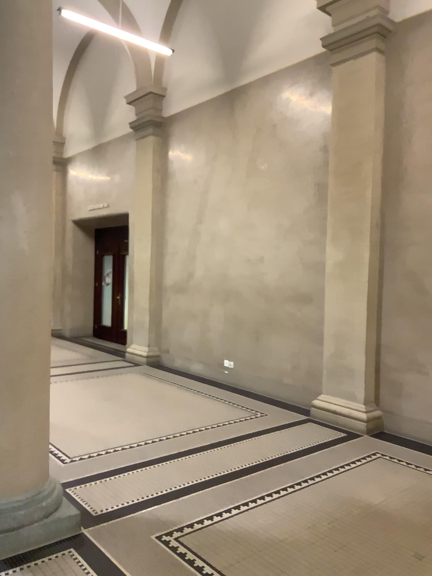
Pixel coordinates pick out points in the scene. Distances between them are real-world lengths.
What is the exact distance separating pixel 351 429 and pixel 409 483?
1.24 metres

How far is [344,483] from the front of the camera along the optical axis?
3.70 m

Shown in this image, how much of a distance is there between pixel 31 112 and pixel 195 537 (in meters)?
2.69

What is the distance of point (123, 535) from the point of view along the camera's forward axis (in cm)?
291

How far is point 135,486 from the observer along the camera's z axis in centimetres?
355

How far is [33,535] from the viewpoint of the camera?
9.14ft

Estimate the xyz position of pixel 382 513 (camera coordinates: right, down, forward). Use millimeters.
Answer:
(1129, 1561, 3264)

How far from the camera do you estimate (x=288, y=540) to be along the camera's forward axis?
2.91 meters

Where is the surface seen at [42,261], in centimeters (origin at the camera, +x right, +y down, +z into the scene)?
(-103, -12, 288)

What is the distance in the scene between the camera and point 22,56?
2.76 m

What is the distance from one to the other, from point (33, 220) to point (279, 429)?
3322mm

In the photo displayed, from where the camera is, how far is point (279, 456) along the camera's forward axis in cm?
420

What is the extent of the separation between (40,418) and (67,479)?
958mm

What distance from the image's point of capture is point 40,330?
289 centimetres

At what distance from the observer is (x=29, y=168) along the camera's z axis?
2.79m

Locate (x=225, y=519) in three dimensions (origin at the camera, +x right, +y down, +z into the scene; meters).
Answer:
(0.06, 1.54, 3.12)
